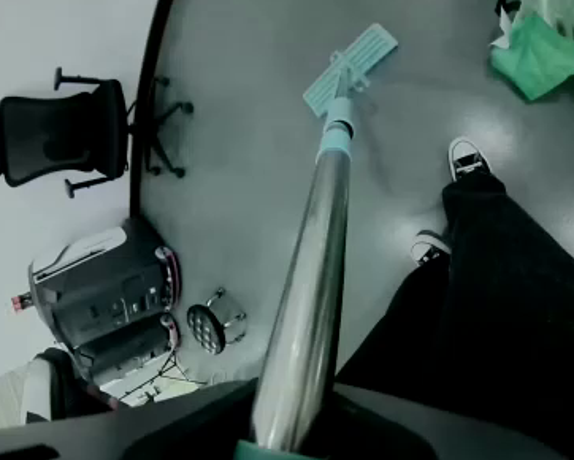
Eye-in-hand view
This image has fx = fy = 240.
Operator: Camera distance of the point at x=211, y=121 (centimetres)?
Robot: 116.4cm
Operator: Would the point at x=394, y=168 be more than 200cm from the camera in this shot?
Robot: No
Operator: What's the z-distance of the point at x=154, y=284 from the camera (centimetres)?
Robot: 163.3cm
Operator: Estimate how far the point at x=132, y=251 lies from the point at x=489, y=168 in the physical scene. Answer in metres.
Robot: 2.051m
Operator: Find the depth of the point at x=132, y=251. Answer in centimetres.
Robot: 162.5cm
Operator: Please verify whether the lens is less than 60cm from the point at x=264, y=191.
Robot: No
